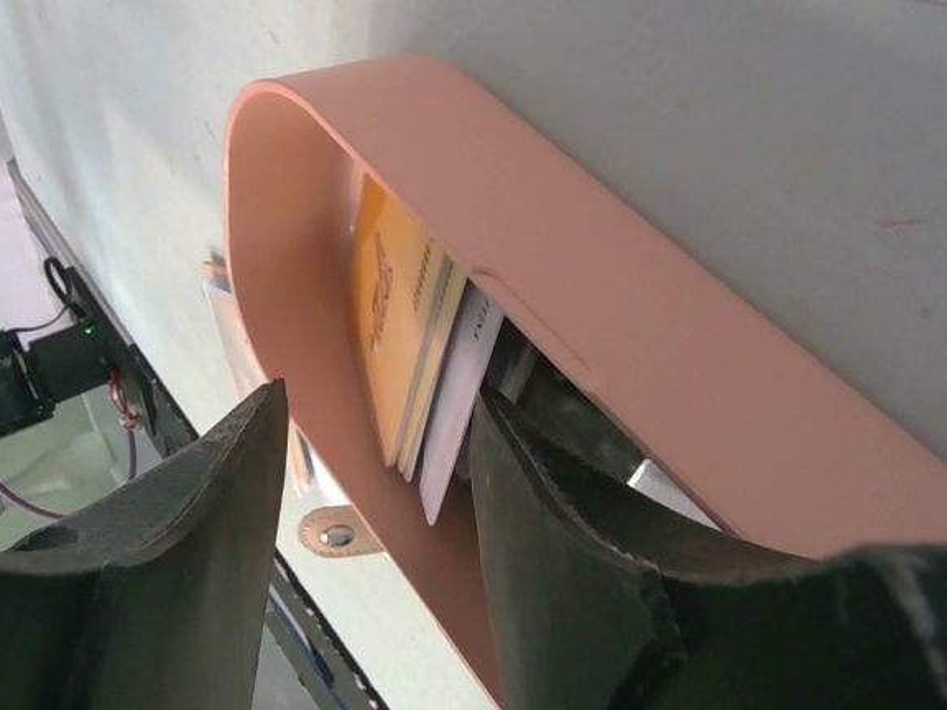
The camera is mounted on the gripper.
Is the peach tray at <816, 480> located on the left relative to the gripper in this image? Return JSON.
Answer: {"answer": false}
